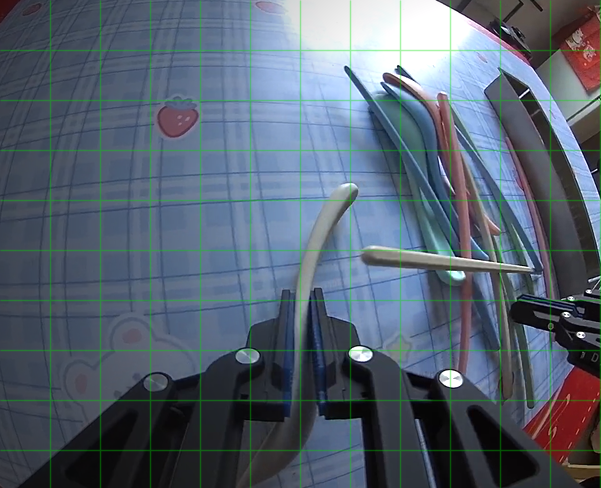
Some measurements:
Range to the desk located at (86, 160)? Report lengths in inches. About 4.7 inches.
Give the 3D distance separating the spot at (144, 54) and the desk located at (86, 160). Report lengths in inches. About 3.5 inches.
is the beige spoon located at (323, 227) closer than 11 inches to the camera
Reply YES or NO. YES.
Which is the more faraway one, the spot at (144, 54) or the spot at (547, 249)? The spot at (547, 249).
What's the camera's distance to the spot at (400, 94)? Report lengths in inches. About 6.7 inches.
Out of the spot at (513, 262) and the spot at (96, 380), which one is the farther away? The spot at (513, 262).
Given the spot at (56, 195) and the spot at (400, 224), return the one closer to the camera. The spot at (56, 195).
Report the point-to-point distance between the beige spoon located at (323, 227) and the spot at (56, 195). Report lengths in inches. About 5.5 inches.
